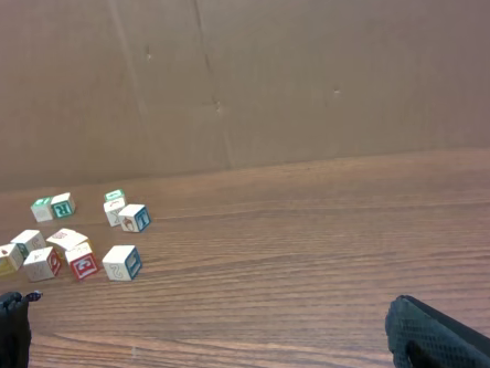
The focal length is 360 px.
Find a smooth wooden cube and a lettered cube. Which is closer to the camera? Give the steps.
Smooth wooden cube: pixel (78, 255), depth: about 43.9 cm
Lettered cube: pixel (135, 219), depth: about 50.8 cm
Depths: 43.9 < 50.8
Answer: smooth wooden cube
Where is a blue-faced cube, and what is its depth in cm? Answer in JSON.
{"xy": [61, 203], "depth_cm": 60.7}
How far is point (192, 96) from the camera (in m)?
0.615
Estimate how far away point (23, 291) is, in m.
0.448
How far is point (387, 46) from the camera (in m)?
0.513
